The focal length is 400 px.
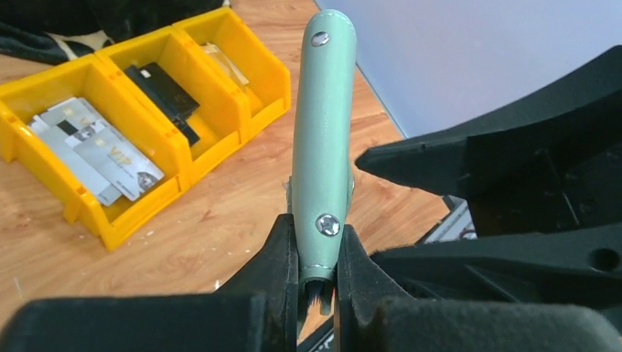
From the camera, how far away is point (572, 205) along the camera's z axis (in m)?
0.167

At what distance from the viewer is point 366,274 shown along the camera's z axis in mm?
91

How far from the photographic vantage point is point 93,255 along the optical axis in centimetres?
42.1

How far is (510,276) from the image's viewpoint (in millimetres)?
140

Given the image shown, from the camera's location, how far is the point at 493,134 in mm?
165

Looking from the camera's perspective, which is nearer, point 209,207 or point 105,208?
point 105,208

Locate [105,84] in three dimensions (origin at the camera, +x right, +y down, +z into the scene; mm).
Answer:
(-228, -102, 443)

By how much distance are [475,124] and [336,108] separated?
7.5 centimetres

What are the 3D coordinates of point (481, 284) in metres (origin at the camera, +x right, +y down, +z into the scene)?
(0.063, 0.040, 0.142)

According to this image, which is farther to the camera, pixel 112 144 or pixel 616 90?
pixel 112 144

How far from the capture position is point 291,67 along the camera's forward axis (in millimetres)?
757

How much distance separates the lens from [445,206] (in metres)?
0.842

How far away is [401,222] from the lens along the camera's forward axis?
0.734 metres

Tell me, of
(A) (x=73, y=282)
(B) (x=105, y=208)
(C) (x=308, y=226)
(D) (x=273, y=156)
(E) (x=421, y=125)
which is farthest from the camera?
(E) (x=421, y=125)

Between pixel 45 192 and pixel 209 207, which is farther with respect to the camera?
pixel 209 207

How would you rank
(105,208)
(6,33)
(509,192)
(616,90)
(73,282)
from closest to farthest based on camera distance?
(616,90)
(509,192)
(73,282)
(105,208)
(6,33)

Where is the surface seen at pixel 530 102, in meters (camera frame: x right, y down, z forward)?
(0.094, -0.031, 0.166)

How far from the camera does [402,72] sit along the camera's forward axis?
91.8 centimetres

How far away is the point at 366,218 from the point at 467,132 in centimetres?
52.6

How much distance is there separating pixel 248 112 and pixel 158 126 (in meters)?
0.136

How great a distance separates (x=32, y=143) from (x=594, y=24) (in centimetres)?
83.8

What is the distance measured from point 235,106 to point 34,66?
23.9 centimetres

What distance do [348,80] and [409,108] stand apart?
2.758 feet
